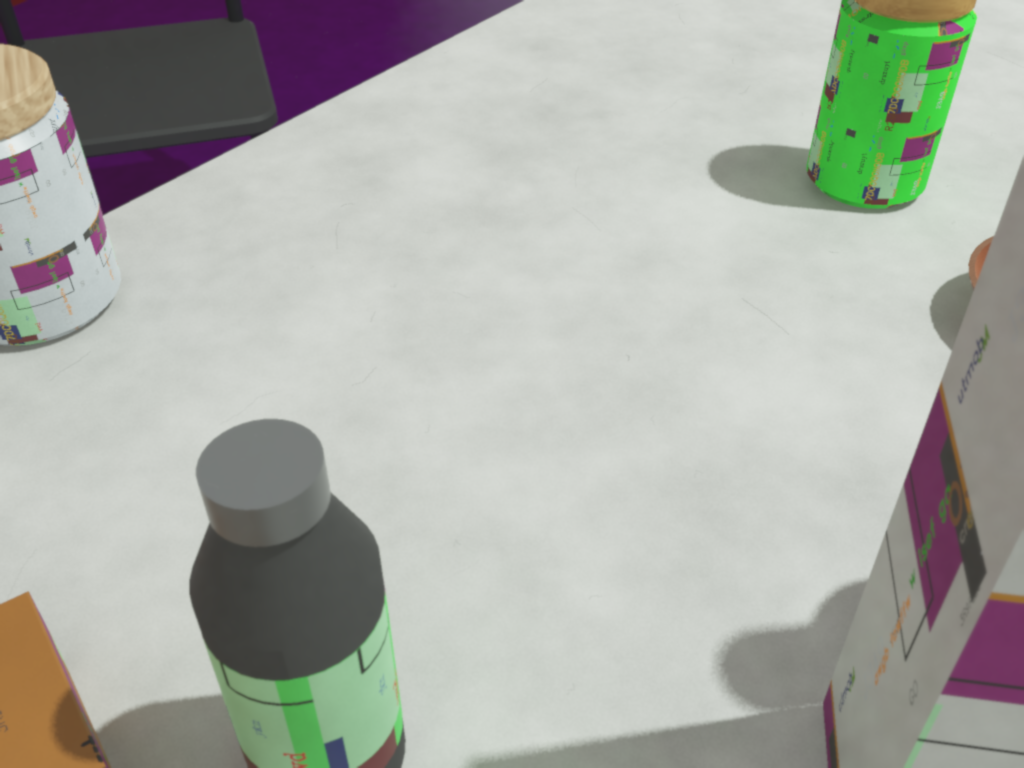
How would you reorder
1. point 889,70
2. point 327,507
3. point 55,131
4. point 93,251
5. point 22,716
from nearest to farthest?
1. point 327,507
2. point 22,716
3. point 55,131
4. point 93,251
5. point 889,70

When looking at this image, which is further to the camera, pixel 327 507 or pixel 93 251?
pixel 93 251

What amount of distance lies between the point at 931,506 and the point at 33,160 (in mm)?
377

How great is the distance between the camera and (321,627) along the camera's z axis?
254mm

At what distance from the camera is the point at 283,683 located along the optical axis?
262 mm

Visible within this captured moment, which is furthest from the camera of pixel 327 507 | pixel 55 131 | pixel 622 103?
pixel 622 103

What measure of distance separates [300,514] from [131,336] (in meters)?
0.288

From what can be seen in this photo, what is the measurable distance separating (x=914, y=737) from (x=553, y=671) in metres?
0.139

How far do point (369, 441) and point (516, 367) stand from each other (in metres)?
0.079

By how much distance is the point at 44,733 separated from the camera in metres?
0.295

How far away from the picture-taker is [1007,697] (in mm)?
222

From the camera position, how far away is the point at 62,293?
473mm

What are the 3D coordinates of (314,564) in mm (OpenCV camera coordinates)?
(-48, 44, 250)

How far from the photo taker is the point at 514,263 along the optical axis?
1.755 feet

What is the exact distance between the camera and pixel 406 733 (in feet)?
1.103

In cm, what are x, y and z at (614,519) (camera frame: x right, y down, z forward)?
(4.0, 5.3, 40.4)

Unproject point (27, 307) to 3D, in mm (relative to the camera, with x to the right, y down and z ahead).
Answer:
(-220, -35, 467)

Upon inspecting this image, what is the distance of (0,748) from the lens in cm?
29.1

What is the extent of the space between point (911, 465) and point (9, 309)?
39.0 cm

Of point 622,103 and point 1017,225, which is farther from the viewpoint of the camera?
point 622,103

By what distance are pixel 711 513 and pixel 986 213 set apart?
28.5 cm

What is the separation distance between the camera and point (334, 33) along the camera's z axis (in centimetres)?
296.0
